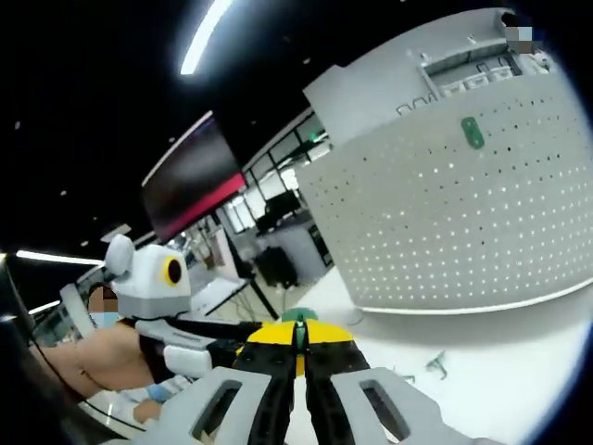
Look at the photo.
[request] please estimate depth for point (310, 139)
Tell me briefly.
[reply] Its depth is about 3.72 m.
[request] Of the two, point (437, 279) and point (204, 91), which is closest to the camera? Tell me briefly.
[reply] Point (437, 279) is closer to the camera.
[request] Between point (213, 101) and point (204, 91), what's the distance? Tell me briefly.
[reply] ~0.30 m
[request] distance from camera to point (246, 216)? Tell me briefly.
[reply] Somewhere near 5.77 m.
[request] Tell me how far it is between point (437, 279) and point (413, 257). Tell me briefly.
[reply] approx 0.07 m
